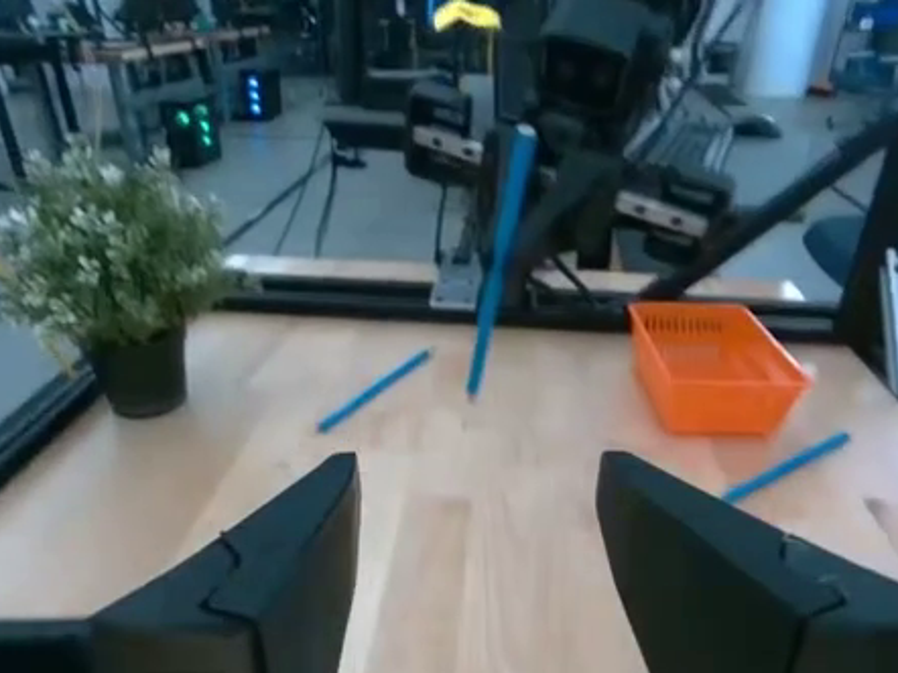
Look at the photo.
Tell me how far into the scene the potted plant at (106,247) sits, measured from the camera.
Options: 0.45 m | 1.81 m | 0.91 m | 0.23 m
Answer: 0.45 m
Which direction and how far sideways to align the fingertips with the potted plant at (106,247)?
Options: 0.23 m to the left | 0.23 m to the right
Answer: 0.23 m to the left
